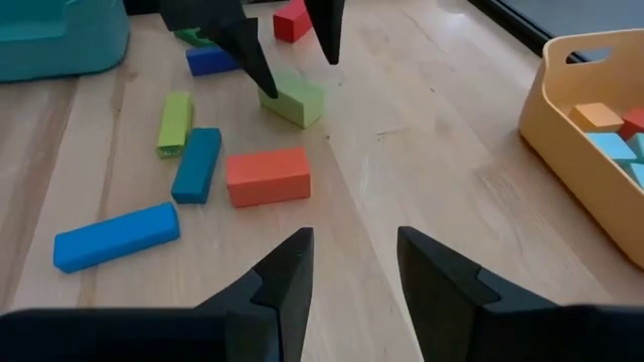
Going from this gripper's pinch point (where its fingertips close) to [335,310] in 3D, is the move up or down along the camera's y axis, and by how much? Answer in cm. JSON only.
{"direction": "down", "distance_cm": 6.2}

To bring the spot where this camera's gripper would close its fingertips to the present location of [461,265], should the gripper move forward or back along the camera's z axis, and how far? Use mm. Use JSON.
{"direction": "back", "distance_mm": 35}

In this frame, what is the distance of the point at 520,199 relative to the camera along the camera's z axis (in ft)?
0.877

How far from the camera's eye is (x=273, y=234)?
24.0 centimetres

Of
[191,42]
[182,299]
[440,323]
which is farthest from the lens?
[191,42]

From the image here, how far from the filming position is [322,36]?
31.5 centimetres

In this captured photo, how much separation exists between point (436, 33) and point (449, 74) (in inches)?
3.83

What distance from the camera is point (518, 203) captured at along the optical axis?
26.4 centimetres

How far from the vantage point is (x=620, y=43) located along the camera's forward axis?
0.290 meters

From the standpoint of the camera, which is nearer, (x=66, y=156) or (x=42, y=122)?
(x=66, y=156)

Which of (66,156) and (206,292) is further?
(66,156)

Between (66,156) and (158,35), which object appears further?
(158,35)

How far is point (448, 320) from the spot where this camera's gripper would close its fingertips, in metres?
0.044

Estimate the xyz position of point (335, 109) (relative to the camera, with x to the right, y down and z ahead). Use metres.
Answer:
(0.012, -0.076, 0.333)

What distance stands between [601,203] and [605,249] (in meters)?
0.035

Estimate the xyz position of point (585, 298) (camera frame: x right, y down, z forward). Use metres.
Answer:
(0.175, 0.077, 0.217)

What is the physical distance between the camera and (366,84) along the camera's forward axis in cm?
35.9

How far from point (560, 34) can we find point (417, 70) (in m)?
0.189

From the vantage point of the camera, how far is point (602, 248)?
240 mm

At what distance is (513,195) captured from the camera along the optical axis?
26.9 cm

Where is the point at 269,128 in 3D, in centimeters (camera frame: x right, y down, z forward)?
(-5.2, -5.3, 31.2)

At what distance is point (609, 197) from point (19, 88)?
21.41 inches

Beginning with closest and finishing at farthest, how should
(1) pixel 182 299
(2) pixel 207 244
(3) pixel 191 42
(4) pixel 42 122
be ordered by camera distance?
(1) pixel 182 299 → (2) pixel 207 244 → (4) pixel 42 122 → (3) pixel 191 42

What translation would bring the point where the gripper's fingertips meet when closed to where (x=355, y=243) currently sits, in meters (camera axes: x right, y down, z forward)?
(0.013, 0.025, 0.129)

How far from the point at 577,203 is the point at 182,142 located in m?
0.332

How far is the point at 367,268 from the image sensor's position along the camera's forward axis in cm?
22.6
